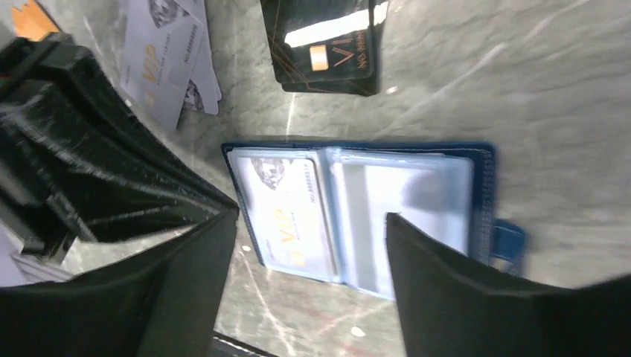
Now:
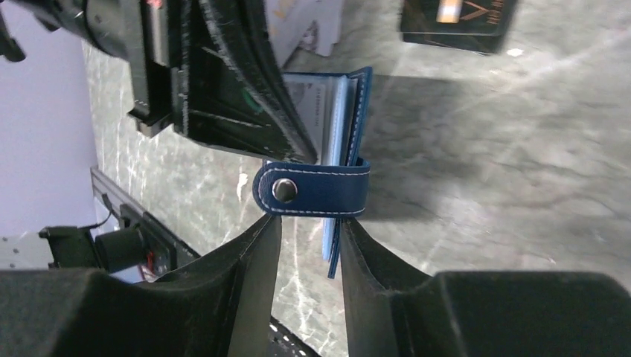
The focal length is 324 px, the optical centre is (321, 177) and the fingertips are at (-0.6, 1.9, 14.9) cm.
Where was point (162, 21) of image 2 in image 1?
[7, 175]
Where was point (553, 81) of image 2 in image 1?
[431, 112]
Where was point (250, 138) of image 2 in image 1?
[164, 216]
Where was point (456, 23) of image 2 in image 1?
[328, 69]
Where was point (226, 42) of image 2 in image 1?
[89, 159]
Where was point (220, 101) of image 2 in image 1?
[118, 198]
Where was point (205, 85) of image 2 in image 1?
[92, 194]
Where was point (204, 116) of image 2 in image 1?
[106, 221]
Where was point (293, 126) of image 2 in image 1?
[201, 194]
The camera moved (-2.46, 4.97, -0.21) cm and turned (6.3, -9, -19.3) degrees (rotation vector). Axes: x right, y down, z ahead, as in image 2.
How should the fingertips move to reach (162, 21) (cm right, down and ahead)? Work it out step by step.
Same point in image 1: (7, 175)
Lens distortion: small
Without the rotation = (7, 175) rotated by (-6.3, 9, 19.3) degrees = (105, 126)
Disparity in y = 126 - 21 = 105 px
Pixels from centre = 126 - 177 = -51 px
Depth = (focal length * move down - pixels from centre * move ahead) / disparity = (324 * 4.97 - (-51) * (-0.21)) / 105 = (1610.28 - 10.71) / 105 = 1599.57 / 105 = 15.2 cm
Right of the camera = (x - centre x) * depth / focal length = (162 - 321) * 15.2 / 324 = -7.5 cm
Down from the camera = (y - centre y) * depth / focal length = (21 - 177) * 15.2 / 324 = -7.3 cm
From the fingertips = (right, down, depth) - fingertips = (-7.5, -7.3, 15.2) - (-0.6, 1.9, 14.9) = (-6.9, -9.2, 0.3) cm
Between the fingers? no
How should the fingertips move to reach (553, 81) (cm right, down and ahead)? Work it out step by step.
Same point in image 1: (431, 112)
Lens distortion: small
Without the rotation = (431, 112) rotated by (-6.3, 9, 19.3) degrees = (500, 196)
Disparity in y = 196 - 81 = 115 px
Pixels from centre = 196 - 177 = 19 px
Depth = (focal length * move down - pixels from centre * move ahead) / disparity = (324 * 4.97 - 19 * (-0.21)) / 115 = (1610.28 - (-3.99)) / 115 = 1614.27 / 115 = 14.0 cm
Right of the camera: about 10.2 cm
Down from the camera: about -4.2 cm
From the fingertips = (right, down, depth) - fingertips = (10.2, -4.2, 14.0) - (-0.6, 1.9, 14.9) = (10.8, -6.1, -0.9) cm
Between the fingers? no
